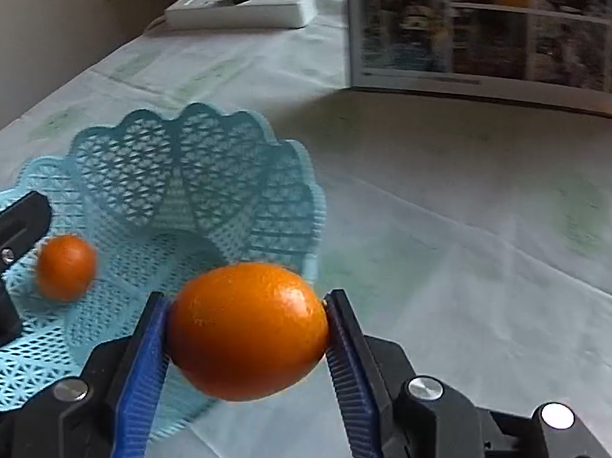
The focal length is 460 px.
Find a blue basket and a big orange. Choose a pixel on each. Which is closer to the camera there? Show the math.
Blue basket: pixel (221, 181), depth: about 27.1 cm
Big orange: pixel (247, 330), depth: about 10.0 cm
Depths: 10.0 < 27.1
Answer: big orange
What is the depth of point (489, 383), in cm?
16.7
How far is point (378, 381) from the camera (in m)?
0.080
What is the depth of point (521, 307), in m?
0.188
